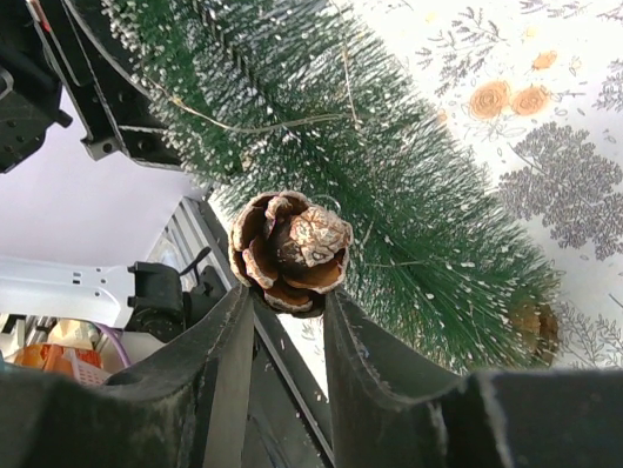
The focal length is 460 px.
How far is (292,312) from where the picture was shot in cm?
13.4

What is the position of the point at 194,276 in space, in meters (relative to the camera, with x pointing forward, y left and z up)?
(0.744, 0.191, -0.070)

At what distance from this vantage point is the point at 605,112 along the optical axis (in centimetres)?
36.9

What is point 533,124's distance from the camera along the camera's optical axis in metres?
0.410

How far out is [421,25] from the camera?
1.794 feet

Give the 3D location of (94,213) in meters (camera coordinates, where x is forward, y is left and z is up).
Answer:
(0.809, 0.390, 0.037)

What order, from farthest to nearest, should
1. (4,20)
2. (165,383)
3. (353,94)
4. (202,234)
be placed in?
(202,234) → (4,20) → (353,94) → (165,383)

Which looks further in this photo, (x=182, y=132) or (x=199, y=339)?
(x=182, y=132)

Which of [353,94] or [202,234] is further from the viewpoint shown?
[202,234]

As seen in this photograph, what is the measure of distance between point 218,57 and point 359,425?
0.451 ft

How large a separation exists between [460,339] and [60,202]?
73.9 cm

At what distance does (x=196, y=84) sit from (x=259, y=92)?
0.075 ft

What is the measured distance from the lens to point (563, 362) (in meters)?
0.339

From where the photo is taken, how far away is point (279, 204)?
0.426ft

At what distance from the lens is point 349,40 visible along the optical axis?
17.5cm

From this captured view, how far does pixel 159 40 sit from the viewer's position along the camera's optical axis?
0.154 metres

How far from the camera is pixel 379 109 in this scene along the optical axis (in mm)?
188

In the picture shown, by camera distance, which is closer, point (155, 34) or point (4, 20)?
point (155, 34)

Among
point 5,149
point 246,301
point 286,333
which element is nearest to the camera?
point 246,301

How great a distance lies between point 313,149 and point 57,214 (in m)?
0.733

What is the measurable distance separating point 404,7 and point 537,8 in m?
0.182

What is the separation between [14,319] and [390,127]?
1579 millimetres

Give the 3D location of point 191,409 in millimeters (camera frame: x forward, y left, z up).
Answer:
(58, 15, -22)
